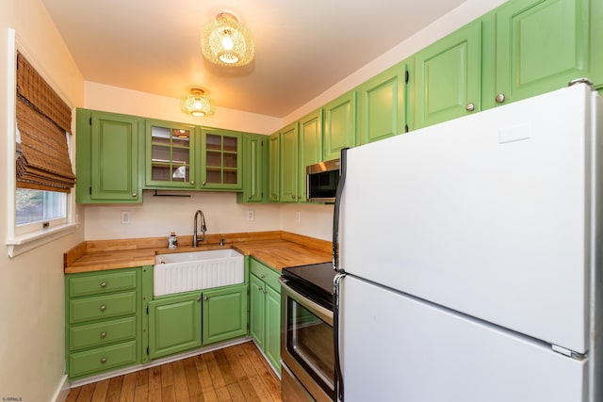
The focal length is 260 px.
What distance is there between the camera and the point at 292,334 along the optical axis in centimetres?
167

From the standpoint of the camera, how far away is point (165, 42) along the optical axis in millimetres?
1759

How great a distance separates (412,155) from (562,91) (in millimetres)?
336

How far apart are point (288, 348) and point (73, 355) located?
1548 mm

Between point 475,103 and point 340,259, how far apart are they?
0.86 metres

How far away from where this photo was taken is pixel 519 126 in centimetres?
56

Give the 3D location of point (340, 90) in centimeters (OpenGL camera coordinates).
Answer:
(35, 99, -234)

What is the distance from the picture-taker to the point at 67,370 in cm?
181

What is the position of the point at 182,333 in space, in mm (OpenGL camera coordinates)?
(-989, -1103, -2162)

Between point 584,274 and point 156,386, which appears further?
point 156,386

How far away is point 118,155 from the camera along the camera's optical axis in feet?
7.30

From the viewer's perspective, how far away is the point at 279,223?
332cm

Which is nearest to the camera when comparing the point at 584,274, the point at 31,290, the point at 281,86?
the point at 584,274

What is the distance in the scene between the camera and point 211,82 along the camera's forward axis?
2.33 meters

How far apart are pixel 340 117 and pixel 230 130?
1401mm

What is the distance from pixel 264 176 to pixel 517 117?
246cm

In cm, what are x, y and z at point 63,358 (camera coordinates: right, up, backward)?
(-163, -108, -178)

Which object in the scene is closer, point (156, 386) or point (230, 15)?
point (230, 15)

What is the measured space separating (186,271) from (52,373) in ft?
3.05

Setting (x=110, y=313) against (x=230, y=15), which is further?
(x=110, y=313)

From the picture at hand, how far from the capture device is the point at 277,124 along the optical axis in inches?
131

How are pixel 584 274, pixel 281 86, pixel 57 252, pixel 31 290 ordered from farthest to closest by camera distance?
pixel 281 86, pixel 57 252, pixel 31 290, pixel 584 274

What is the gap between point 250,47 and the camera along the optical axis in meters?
1.57
